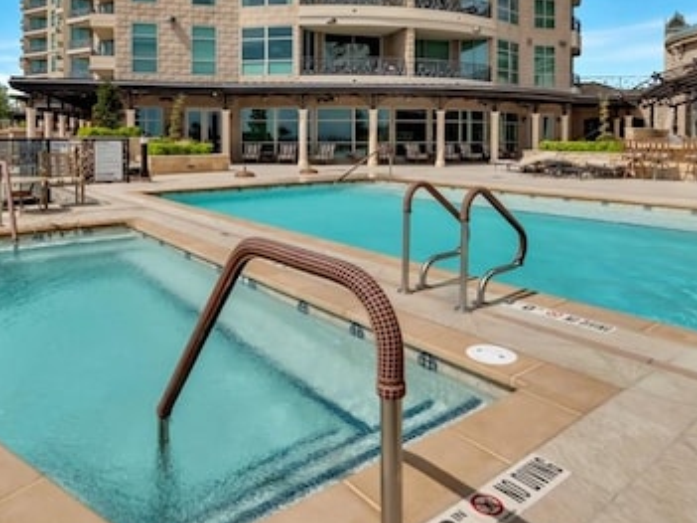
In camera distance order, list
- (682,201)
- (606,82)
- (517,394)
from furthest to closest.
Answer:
(606,82) → (682,201) → (517,394)

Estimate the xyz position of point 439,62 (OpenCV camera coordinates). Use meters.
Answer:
(4.63, -10.22, 27.21)

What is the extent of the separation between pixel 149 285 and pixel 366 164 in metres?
18.6

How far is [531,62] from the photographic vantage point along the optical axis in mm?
30833

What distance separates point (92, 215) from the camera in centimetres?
1068

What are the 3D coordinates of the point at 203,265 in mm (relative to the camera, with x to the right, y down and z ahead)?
(-2053, 26, 7679)

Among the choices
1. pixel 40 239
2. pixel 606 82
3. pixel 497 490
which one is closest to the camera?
pixel 497 490

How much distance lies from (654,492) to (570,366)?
58.9 inches

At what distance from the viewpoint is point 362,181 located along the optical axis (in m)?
19.3

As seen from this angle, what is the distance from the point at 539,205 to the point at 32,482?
1365 centimetres

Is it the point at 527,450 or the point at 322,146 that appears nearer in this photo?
the point at 527,450

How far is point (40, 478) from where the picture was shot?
277 cm

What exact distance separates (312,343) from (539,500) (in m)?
2.98

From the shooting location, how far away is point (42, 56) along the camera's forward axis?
52.3 m

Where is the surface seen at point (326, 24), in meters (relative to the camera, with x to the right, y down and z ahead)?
(-1.06, -11.17, 24.74)

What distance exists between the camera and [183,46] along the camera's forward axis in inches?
980

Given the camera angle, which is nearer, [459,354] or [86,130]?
[459,354]

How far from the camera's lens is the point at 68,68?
4449 centimetres

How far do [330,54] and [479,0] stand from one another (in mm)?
8692

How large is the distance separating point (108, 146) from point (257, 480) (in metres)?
16.6

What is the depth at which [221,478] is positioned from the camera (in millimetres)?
3453

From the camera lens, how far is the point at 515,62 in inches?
1177
